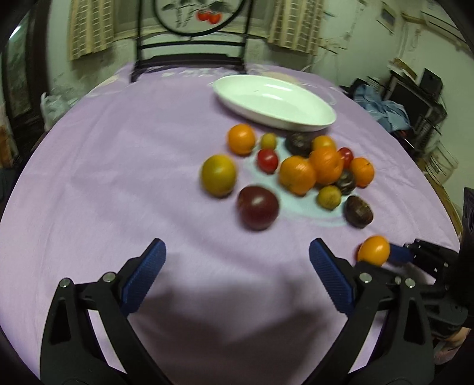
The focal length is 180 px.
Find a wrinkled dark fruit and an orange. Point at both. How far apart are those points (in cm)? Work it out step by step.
Wrinkled dark fruit: pixel (257, 205), depth: about 14.7 cm
Orange: pixel (296, 175), depth: about 18.1 cm
Difference across the image: about 5.2 cm
Depth difference = 18.1 - 14.7 = 3.4 cm
Straight-line distance = sqrt(difference across the image^2 + depth difference^2) = sqrt(5.2^2 + 3.4^2) = 6.2 cm
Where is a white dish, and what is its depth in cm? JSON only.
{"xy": [270, 102], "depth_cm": 36.6}
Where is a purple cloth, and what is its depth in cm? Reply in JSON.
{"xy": [237, 306], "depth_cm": 11.5}
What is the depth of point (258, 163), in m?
0.21
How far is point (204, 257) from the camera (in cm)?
14.0
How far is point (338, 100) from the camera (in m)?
0.48
